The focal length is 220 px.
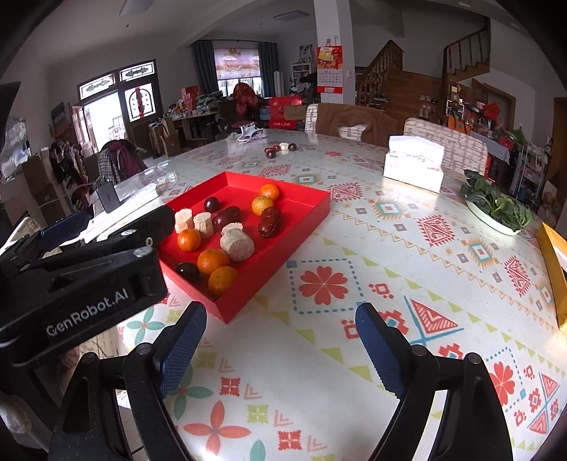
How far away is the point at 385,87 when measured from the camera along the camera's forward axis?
290.6cm

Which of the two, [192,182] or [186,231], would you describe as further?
[192,182]

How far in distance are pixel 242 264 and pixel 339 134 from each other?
93.8cm

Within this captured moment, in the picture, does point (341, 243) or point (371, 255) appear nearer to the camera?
point (371, 255)

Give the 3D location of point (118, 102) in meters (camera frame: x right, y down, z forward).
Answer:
(-3.644, -3.205, 3.074)

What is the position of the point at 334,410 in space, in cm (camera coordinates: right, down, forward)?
(4.3, 13.0, 13.1)

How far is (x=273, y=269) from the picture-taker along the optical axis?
0.246 m

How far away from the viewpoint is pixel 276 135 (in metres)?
0.844

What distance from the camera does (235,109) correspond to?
3.170 metres

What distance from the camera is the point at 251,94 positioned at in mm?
3029

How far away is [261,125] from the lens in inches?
131.67

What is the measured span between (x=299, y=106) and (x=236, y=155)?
241.5 centimetres

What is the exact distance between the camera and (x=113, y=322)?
53 mm

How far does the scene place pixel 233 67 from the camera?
4632 millimetres

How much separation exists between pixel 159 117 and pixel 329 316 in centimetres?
573.1

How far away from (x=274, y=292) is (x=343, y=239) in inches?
4.92

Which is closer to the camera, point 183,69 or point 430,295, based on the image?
point 430,295

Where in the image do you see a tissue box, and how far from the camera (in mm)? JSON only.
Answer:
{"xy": [415, 163], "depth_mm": 384}

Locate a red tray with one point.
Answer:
(312, 207)
